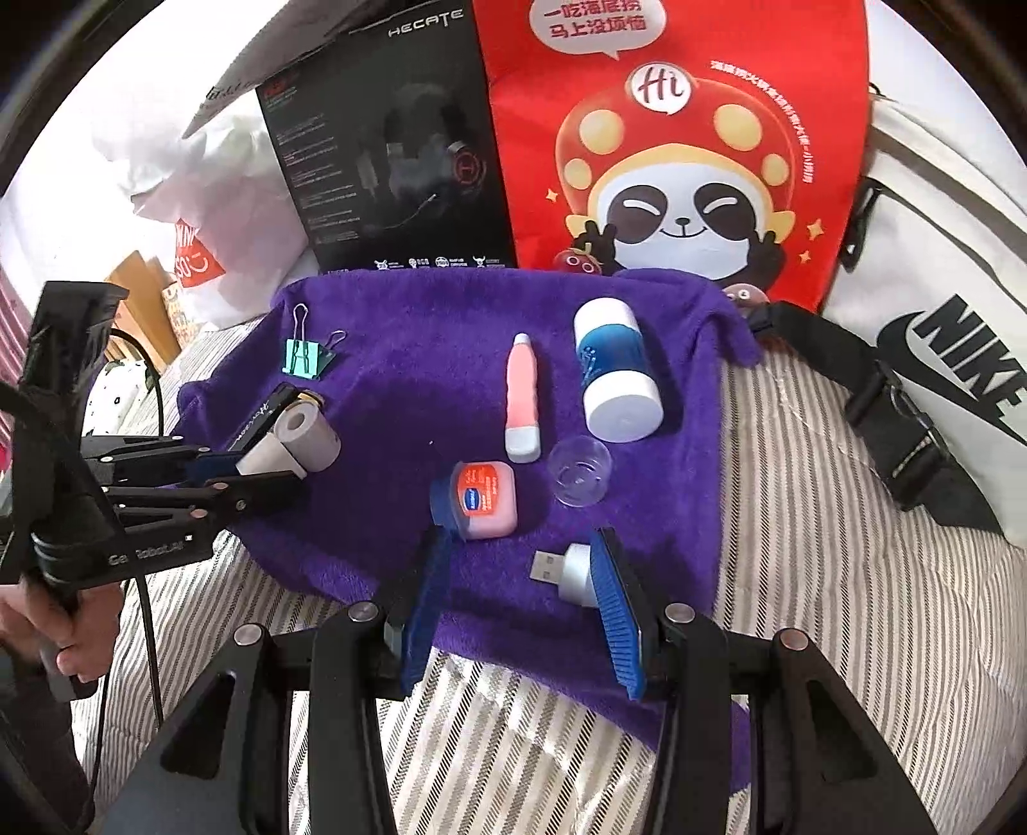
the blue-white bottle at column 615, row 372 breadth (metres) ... 0.03
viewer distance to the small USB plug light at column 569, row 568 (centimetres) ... 14
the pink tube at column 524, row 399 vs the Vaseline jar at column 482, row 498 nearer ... Vaseline jar
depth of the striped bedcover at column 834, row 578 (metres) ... 0.13
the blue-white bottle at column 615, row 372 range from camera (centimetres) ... 17
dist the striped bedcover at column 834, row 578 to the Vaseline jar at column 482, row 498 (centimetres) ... 17
